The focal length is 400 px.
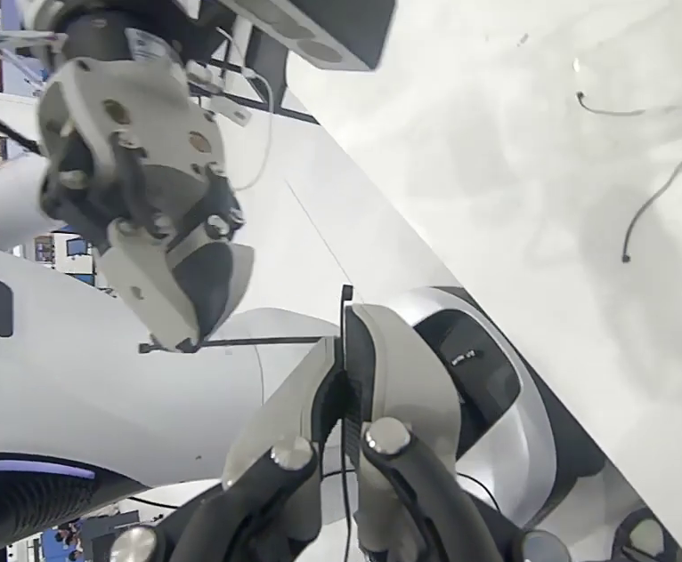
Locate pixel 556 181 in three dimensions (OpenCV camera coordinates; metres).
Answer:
(0.191, -0.085, 0.356)

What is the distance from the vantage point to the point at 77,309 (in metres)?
0.405

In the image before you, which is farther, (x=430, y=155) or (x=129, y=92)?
(x=430, y=155)

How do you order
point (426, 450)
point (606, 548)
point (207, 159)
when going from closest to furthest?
point (426, 450) → point (207, 159) → point (606, 548)

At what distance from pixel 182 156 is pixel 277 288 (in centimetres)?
187.7

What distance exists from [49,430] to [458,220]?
1.429 ft

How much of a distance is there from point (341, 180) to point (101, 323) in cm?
140.7

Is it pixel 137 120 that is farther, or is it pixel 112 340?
pixel 112 340

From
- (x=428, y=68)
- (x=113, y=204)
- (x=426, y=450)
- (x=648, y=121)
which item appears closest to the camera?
(x=426, y=450)

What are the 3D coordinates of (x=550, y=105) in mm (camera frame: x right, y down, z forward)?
(188, -153, 367)

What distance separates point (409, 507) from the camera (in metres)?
0.070

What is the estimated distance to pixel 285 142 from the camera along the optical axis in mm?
2159

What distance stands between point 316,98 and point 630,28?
17.97 inches

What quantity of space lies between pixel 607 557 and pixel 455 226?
0.863 metres

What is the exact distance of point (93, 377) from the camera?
1.226ft

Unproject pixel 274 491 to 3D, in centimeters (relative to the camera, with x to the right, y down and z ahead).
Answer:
(-1.3, 4.1, 7.3)

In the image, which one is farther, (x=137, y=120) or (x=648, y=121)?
(x=648, y=121)

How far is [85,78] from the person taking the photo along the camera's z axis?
17.9 cm

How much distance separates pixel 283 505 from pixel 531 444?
0.785 metres

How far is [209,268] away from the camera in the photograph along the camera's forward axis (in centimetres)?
18.5

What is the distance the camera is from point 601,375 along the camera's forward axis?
0.307m

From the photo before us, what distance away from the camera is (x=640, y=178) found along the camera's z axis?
30.4 centimetres

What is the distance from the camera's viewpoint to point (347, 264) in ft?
5.317
